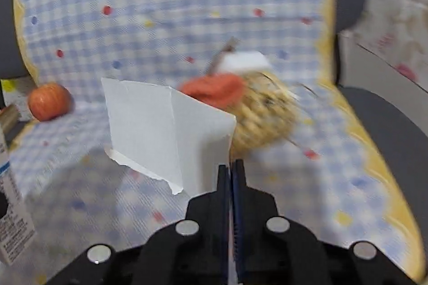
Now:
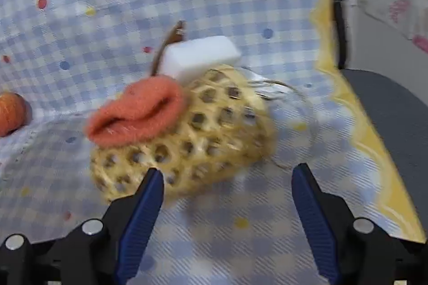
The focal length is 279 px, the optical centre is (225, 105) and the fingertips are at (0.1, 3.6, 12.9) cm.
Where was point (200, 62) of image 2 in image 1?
[247, 68]
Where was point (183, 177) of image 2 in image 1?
[240, 140]
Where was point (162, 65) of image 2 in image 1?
[219, 66]
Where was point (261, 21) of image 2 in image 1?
[279, 45]
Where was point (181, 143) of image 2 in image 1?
[240, 116]
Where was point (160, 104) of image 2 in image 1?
[230, 87]
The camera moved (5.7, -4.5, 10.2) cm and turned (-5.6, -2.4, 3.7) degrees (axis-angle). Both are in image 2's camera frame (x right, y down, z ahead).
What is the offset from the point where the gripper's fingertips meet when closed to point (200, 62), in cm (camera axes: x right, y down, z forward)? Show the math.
In image 1: (247, 68)
Lens distortion: small
Corrected for the turn = (247, 68) rotated by (5.6, 2.4, -3.7) degrees = (256, 38)
Shift in x = 256 - 200 = 56 px
Pixels from centre = 256 - 225 = 31 px
Depth = (focal length * move right - pixels from centre * move ahead) / shift = (279 * 5.7 - 31 * 10.2) / 56 = (1590.3 - 316.2) / 56 = 1274.1 / 56 = 22.8 cm
Right of the camera = (x - centre x) * depth / focal length = (200 - 225) * 22.8 / 279 = -2.0 cm
Down from the camera = (y - centre y) * depth / focal length = (62 - 105) * 22.8 / 279 = -3.5 cm
Offset = (right, down, depth) - fingertips = (-2.0, -3.5, 22.8) - (0.1, 3.6, 12.9) = (-2.1, -7.1, 9.9) cm
Between the fingers? no
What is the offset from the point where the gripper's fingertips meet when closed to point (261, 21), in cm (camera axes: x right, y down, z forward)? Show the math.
In image 1: (279, 45)
Lens distortion: small
Corrected for the turn = (279, 45) rotated by (5.6, 2.4, -3.7) degrees = (288, 11)
Shift in x = 288 - 261 = 27 px
Pixels from centre = 288 - 225 = 63 px
Depth = (focal length * move right - pixels from centre * move ahead) / shift = (279 * 5.7 - 63 * 10.2) / 27 = (1590.3 - 642.6) / 27 = 947.7 / 27 = 35.1 cm
Right of the camera: about 4.6 cm
Down from the camera: about -11.0 cm
Offset = (right, down, depth) - fingertips = (4.6, -11.0, 35.1) - (0.1, 3.6, 12.9) = (4.5, -14.6, 22.2) cm
Between the fingers? no
